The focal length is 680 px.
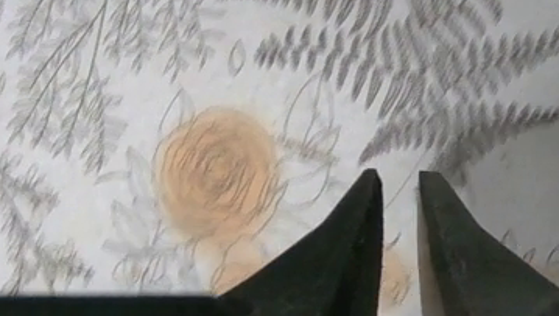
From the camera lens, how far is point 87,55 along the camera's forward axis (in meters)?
0.229

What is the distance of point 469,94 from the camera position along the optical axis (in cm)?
18.2

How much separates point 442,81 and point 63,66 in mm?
125

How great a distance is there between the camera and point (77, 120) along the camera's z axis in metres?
0.230

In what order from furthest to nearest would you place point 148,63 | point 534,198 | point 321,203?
point 148,63 > point 321,203 > point 534,198

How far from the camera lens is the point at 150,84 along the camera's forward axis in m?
0.220

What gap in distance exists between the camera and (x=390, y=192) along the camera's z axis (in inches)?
7.48

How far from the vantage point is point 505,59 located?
7.01 inches

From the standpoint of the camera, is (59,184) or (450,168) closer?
(450,168)

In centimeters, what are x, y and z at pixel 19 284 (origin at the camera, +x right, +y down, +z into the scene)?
(-8.1, 3.9, 23.6)

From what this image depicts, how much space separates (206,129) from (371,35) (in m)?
0.058

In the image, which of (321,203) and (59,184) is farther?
(59,184)

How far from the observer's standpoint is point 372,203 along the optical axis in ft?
0.436

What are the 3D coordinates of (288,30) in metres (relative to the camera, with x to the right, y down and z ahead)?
(0.003, -0.038, 0.203)

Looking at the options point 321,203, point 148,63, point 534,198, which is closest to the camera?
point 534,198

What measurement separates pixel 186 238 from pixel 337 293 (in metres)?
0.133

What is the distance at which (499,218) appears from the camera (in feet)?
0.585

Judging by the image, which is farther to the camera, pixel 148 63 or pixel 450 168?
pixel 148 63

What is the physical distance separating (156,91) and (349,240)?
12.9cm

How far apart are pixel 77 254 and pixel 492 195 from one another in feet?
0.430

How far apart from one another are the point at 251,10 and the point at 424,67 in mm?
57

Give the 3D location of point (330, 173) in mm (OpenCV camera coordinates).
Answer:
(15, 4, 197)

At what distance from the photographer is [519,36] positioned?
6.95 inches
